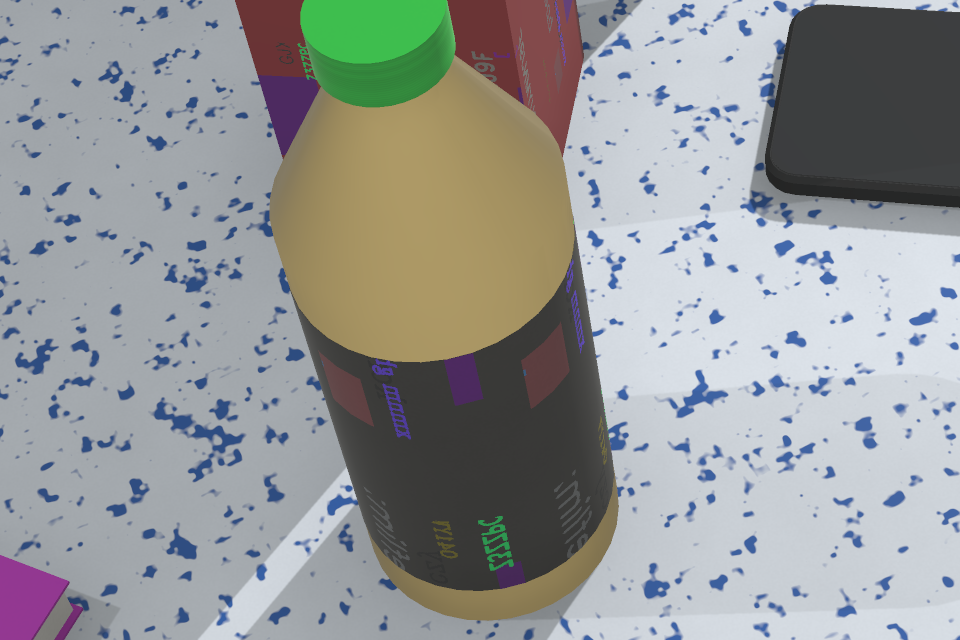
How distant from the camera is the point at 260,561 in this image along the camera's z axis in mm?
642

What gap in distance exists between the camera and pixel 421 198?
50.7 centimetres

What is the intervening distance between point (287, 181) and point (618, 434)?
0.517ft

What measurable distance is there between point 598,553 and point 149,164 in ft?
0.655

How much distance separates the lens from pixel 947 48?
70.7 cm

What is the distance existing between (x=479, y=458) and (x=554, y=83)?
0.163 meters

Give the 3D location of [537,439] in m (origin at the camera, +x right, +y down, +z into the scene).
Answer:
(0.013, 0.028, 0.567)

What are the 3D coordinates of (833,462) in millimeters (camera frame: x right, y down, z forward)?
(92, 37, 636)

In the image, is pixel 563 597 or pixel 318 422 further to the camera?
pixel 318 422

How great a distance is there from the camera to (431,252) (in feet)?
1.681

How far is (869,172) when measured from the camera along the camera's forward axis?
68.3 centimetres

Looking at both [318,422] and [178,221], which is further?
[178,221]

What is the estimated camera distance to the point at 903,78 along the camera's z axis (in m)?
0.702

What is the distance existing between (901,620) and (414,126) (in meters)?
0.195

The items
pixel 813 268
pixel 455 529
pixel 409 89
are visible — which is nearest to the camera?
pixel 409 89

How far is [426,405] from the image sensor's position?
0.546 metres

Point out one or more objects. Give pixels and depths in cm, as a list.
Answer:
- bottle [445, 314]: 52.0 cm

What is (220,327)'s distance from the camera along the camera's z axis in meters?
0.691
